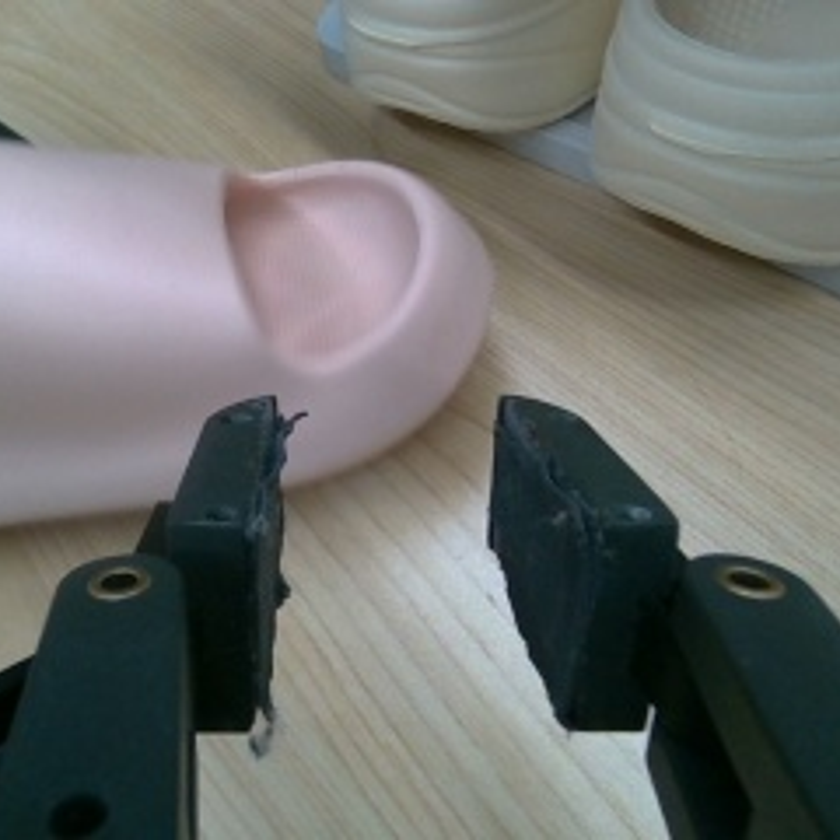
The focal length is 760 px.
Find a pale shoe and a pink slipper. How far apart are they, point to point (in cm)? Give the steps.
Pale shoe: pixel (806, 117), depth: about 15.3 cm
Pink slipper: pixel (103, 292), depth: about 16.9 cm
Gap in the image plane: about 15.1 cm
Depth gap = 16.9 - 15.3 = 1.6 cm
Distance = sqrt(gap in the image plane^2 + depth gap^2) = sqrt(15.1^2 + 1.6^2) = 15.2 cm
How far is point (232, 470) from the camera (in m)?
0.085
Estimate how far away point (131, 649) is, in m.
0.062
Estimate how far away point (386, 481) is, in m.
0.198
